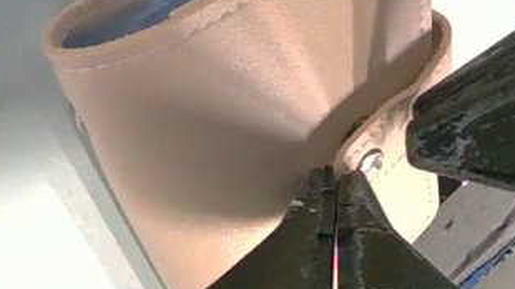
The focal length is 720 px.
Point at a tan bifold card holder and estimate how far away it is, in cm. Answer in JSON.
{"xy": [250, 72], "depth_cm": 12.3}
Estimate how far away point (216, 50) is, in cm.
11.6
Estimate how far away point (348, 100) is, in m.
0.144
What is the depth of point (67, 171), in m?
0.127
